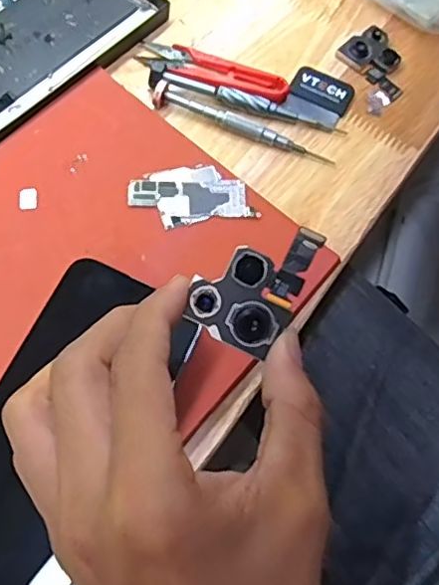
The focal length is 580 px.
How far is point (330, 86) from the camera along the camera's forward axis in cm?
38.0

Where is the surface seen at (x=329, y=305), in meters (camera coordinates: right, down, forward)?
(0.090, 0.010, 0.500)

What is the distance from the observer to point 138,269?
0.320 meters

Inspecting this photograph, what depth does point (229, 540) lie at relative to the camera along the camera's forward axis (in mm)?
175

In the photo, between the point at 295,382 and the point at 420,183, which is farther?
the point at 420,183

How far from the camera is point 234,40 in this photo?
396mm

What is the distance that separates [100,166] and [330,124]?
0.492ft

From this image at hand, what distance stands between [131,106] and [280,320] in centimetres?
19.9

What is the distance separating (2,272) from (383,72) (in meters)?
0.279

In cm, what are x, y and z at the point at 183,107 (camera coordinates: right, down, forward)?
(-2.3, -11.8, 36.2)

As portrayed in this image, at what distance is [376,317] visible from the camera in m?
0.503

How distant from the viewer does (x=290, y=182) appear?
360 millimetres

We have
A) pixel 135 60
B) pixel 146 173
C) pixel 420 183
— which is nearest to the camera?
pixel 146 173

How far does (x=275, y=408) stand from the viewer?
0.203 metres

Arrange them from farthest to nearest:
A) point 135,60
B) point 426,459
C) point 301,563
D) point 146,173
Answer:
point 426,459 > point 135,60 > point 146,173 > point 301,563

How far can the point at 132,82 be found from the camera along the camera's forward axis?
0.367 meters

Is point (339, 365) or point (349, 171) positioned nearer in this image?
point (349, 171)

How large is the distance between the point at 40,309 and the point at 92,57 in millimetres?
180

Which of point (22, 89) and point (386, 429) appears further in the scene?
point (386, 429)

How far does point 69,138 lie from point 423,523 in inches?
14.19

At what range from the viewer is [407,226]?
3.796ft

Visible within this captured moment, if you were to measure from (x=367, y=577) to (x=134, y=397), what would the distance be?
354 millimetres

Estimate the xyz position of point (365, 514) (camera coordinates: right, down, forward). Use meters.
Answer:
(0.107, 0.163, 0.462)
